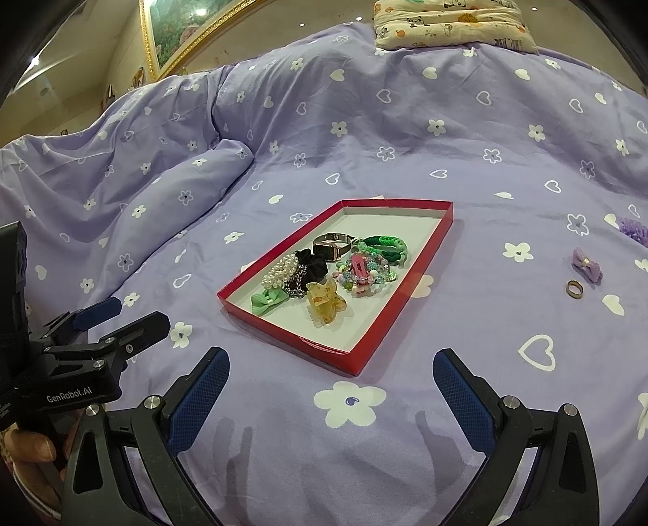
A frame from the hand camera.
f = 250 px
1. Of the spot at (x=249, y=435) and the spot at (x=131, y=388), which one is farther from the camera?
spot at (x=131, y=388)
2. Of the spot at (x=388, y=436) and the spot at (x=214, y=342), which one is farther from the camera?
spot at (x=214, y=342)
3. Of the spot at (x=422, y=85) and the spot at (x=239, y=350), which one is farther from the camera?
spot at (x=422, y=85)
